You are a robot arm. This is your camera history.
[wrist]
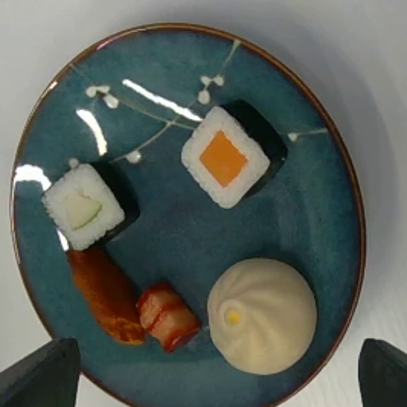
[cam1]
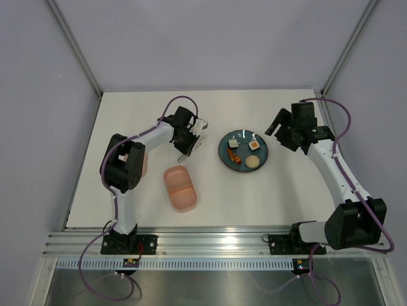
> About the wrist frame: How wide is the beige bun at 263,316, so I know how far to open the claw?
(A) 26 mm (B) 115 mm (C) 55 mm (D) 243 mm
(C) 55 mm
